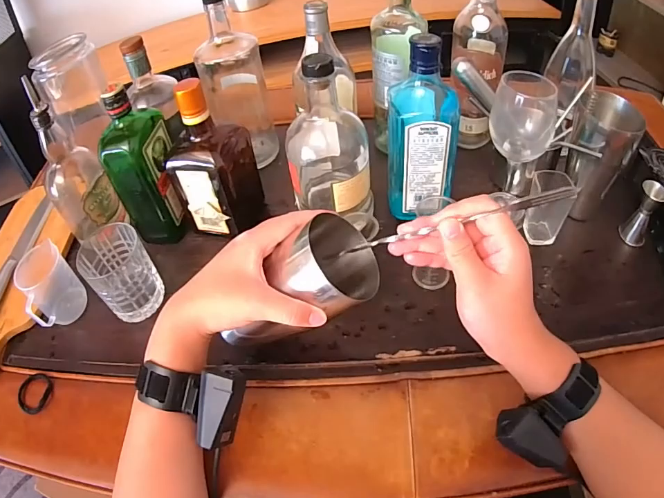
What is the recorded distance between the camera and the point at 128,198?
1.590ft

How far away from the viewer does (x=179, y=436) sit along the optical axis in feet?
1.017

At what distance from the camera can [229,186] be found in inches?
19.05

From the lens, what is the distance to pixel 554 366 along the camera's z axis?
28.6 centimetres

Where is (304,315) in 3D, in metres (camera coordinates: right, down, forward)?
(-0.021, 0.052, 0.327)

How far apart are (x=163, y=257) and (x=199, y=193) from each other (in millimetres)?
125

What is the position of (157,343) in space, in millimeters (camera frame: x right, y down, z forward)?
(-145, 77, 325)

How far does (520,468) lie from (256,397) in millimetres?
267

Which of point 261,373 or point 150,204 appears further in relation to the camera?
point 150,204

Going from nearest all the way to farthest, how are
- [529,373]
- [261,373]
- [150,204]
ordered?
[529,373] < [261,373] < [150,204]

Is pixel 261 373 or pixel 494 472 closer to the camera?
pixel 494 472

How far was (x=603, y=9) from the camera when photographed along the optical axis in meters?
1.355

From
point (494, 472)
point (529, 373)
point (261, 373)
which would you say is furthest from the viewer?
point (261, 373)

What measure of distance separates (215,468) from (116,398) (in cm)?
17.1

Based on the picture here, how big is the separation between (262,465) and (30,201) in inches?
23.50

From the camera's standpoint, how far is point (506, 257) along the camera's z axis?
0.285 m

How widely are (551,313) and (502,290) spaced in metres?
0.209

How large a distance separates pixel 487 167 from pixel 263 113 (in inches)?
13.21

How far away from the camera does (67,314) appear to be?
48.2 centimetres

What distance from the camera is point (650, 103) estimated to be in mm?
697

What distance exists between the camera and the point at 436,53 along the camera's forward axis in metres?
0.390

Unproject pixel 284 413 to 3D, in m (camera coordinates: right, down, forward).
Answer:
(-0.047, 0.160, 0.392)
